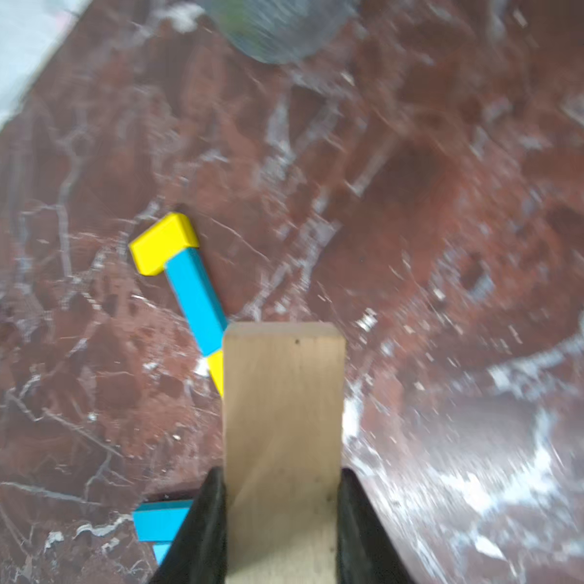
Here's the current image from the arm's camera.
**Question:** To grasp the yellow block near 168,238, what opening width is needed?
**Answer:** Roughly 0.034 m

